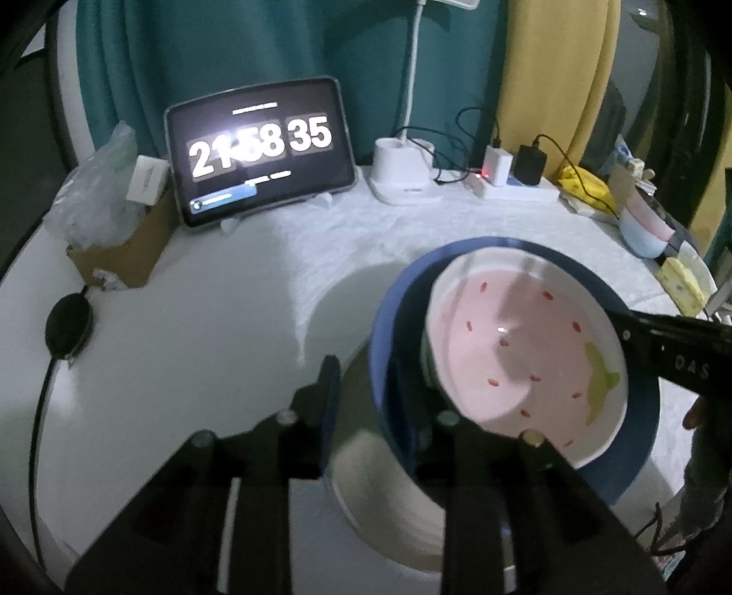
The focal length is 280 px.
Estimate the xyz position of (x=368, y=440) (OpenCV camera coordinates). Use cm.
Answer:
(0.3, 9.1, 16.0)

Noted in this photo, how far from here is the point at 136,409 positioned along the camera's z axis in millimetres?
164

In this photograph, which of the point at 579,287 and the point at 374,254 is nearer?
the point at 579,287

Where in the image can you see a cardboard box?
[124, 247]

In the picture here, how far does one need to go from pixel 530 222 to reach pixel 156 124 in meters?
0.650

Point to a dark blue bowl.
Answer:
(394, 321)

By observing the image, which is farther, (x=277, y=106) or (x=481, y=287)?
(x=277, y=106)

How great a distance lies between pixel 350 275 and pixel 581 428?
0.233 metres

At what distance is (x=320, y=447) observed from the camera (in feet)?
0.246

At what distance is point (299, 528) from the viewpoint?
12.7cm

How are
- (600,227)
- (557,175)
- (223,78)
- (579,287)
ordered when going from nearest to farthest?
(579,287), (223,78), (600,227), (557,175)

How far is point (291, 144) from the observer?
322mm

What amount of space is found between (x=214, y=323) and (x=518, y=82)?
0.535 meters

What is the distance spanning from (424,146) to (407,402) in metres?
0.375

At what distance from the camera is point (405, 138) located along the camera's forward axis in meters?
0.370

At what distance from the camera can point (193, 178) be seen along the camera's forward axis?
281 millimetres

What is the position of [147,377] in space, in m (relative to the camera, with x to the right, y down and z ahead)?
(-0.192, 0.073, 0.185)

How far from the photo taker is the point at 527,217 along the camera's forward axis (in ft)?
1.230

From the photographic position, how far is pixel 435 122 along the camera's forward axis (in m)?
0.383
